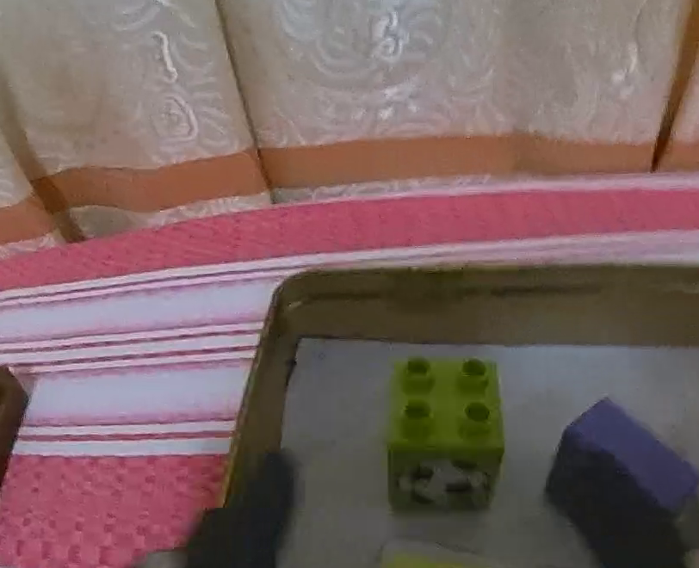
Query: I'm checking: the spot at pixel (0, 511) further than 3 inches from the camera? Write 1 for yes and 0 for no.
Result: 1
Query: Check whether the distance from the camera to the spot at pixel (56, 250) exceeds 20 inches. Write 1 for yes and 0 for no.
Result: 0
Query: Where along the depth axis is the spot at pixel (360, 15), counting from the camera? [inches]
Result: 10.1
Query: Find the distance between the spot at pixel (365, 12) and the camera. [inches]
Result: 10.1
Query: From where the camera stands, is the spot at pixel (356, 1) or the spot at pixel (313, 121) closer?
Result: spot at pixel (356, 1)
